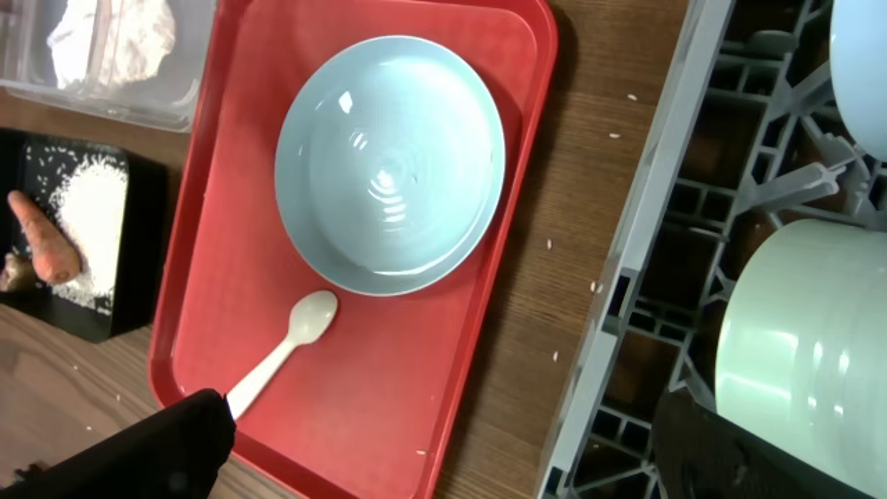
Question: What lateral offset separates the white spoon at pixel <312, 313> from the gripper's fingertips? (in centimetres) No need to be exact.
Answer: left 10 centimetres

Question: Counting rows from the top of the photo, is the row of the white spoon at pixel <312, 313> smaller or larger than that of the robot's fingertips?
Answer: smaller

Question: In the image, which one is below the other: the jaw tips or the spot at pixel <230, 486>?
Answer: the spot at pixel <230, 486>

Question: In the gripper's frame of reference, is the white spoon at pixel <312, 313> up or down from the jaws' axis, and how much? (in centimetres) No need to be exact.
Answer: down 13 centimetres

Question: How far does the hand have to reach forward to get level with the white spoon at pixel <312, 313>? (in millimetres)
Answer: 232 millimetres

